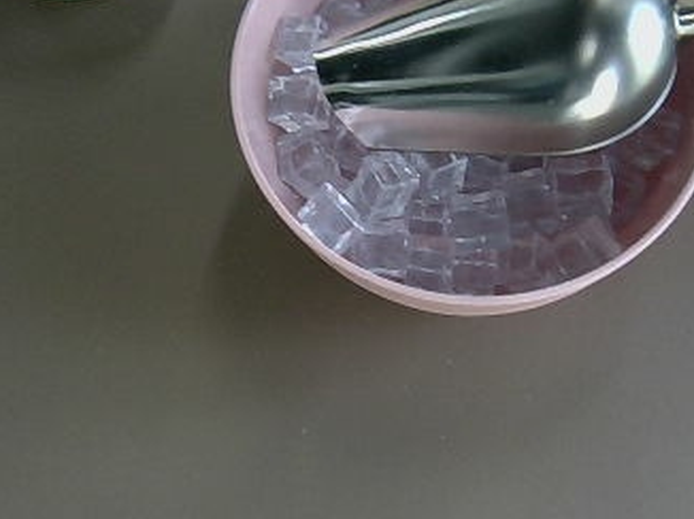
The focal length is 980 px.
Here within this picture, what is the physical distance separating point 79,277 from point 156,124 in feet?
0.31

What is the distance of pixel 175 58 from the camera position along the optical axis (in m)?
0.56

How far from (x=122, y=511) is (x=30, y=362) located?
9.2 centimetres

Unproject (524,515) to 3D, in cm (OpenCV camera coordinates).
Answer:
(8.3, 11.9, 44.7)

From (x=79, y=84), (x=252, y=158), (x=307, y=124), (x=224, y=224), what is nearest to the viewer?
(x=252, y=158)

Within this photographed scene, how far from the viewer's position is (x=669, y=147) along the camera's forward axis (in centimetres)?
41.8

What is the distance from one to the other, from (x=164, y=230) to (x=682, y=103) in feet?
0.86

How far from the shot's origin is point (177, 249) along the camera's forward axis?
0.52 m

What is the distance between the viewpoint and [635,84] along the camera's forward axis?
378mm

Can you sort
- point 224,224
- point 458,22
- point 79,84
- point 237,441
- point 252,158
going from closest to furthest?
point 458,22 → point 252,158 → point 237,441 → point 224,224 → point 79,84

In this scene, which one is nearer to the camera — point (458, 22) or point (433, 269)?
point (458, 22)

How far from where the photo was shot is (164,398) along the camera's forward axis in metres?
0.48

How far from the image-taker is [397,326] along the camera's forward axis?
48.9cm

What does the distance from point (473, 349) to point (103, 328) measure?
0.19 metres

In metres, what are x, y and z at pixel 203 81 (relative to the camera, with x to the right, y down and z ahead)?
(-0.079, -0.097, 0.554)

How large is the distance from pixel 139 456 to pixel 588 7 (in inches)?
11.31

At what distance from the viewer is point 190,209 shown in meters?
0.53

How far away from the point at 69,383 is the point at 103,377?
17mm

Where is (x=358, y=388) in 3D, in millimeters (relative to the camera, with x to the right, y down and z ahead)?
(6, 63, 478)

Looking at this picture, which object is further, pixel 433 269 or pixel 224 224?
pixel 224 224

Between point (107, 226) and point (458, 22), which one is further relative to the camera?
point (107, 226)

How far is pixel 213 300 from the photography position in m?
0.50

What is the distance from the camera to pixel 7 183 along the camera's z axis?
1.774 feet
